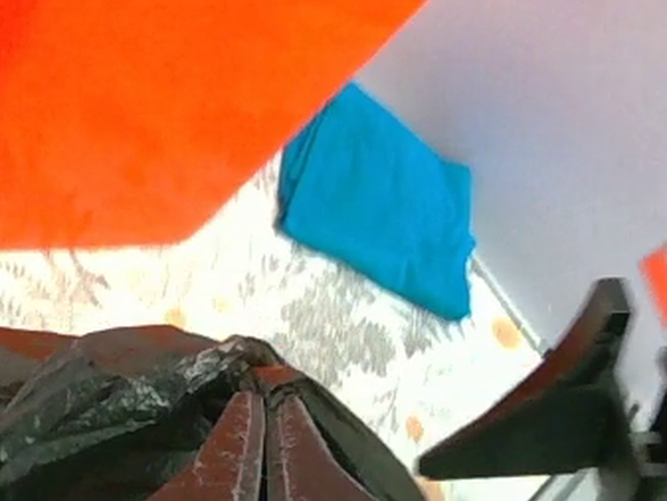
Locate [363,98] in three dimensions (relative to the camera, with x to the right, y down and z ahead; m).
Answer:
(0.028, -0.151, 0.862)

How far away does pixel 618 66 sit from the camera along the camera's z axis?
79.0 centimetres

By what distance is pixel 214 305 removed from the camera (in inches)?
25.57

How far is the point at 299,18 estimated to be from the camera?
44.5 centimetres

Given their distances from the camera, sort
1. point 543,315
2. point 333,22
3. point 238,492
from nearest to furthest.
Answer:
point 238,492 < point 333,22 < point 543,315

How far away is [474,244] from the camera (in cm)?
86.0

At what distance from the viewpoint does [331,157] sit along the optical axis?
2.587 ft

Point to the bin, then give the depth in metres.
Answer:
[133, 8], 0.392 metres

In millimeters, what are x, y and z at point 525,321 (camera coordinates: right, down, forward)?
(201, 76, 912)

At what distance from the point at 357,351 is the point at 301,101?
0.255 m

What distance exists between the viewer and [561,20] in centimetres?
80.7

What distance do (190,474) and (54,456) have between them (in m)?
0.086

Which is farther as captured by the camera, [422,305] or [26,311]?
[422,305]

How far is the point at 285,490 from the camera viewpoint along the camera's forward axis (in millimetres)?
96

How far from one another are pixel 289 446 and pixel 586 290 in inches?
32.02

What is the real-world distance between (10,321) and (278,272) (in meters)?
0.231

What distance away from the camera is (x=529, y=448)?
365 millimetres

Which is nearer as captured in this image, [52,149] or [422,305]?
[52,149]
